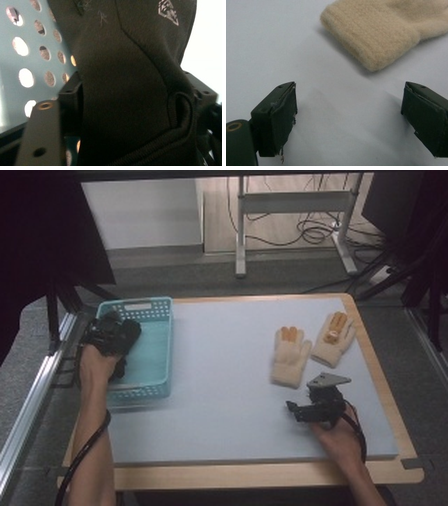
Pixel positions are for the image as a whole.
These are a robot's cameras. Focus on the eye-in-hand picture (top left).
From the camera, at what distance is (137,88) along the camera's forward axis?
0.07 meters

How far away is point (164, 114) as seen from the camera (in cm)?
7.1

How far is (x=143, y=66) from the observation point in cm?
7.1

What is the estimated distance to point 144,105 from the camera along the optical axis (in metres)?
0.07

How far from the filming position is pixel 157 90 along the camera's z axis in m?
0.07

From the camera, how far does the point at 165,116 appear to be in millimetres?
71
